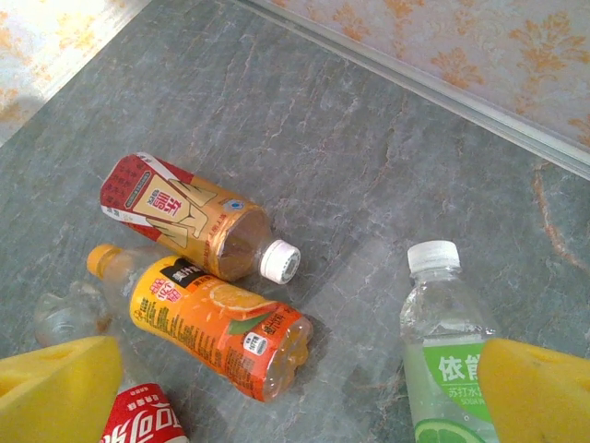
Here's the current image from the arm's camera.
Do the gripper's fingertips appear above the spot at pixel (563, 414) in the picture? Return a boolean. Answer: True.
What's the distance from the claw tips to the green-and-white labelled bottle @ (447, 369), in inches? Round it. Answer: About 5 inches.
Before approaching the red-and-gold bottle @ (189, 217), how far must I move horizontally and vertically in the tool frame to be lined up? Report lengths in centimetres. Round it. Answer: The alignment correction needed for the red-and-gold bottle @ (189, 217) in the gripper frame is 8 centimetres to the left and 5 centimetres down.
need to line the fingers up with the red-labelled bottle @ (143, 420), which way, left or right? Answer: For the red-labelled bottle @ (143, 420), it's left.
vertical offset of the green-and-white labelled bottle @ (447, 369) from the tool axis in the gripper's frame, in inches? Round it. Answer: It's 3 inches down in the gripper's frame.
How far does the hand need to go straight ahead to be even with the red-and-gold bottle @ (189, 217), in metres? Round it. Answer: 0.18 metres from the fingertips.
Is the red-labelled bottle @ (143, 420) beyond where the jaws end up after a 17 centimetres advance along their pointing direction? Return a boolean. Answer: False
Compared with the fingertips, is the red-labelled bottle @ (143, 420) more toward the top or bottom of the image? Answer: The red-labelled bottle @ (143, 420) is nearer the bottom of the image than the fingertips.
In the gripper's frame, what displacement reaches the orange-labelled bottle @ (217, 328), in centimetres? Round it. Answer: It's 5 centimetres to the left, 10 centimetres down and 11 centimetres forward in the gripper's frame.
